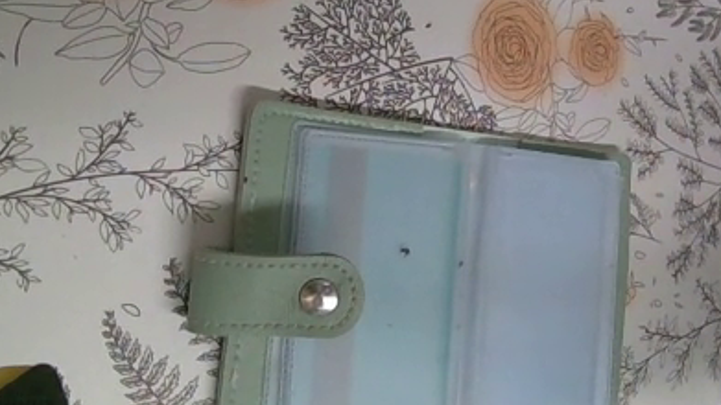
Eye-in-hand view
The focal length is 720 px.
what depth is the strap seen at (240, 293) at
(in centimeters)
approximately 18 cm

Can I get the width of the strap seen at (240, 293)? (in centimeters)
approximately 2 cm

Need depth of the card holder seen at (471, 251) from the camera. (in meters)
approximately 0.24 m

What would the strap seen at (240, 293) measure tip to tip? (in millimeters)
approximately 44 mm

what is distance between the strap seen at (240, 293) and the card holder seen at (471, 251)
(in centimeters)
approximately 8 cm

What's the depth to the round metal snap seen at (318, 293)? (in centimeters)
approximately 19 cm

